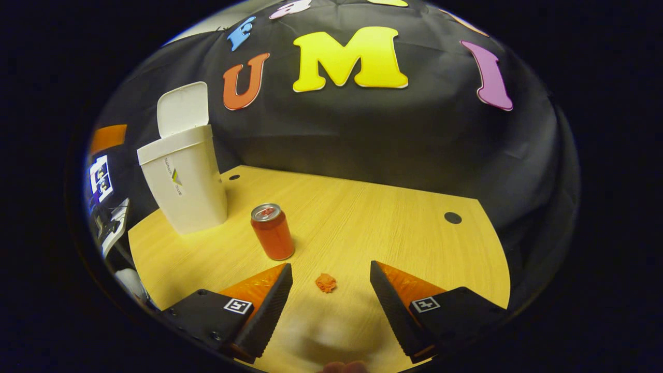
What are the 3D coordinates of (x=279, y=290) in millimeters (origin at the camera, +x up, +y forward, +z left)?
(-83, 98, 39)

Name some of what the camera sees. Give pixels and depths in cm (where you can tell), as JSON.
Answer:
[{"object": "table", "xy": [393, 223], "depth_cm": 36.9}, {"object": "small orange crumpled paper", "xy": [326, 283], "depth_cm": 21.9}, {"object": "can", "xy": [273, 231], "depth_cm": 24.4}, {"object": "bin", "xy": [184, 181]}]

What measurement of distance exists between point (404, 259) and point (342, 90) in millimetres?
507

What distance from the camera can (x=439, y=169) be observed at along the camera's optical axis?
428mm

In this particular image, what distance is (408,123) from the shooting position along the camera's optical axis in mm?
385

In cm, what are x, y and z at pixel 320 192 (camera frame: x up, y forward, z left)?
(-0.6, 50.8, 3.3)

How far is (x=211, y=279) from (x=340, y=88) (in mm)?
617

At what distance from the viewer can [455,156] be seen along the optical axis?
14.95 inches

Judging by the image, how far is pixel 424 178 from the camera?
468mm

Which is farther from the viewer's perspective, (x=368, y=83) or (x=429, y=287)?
(x=368, y=83)

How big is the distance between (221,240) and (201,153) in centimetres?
22.9

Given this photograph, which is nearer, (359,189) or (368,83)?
(368,83)

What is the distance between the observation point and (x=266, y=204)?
0.274 meters

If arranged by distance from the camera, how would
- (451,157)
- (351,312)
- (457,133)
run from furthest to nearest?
(451,157) → (457,133) → (351,312)

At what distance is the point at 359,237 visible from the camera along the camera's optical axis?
335 mm

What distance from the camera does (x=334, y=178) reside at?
0.597 metres

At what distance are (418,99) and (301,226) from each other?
47.6 cm

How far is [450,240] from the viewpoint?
0.950 ft
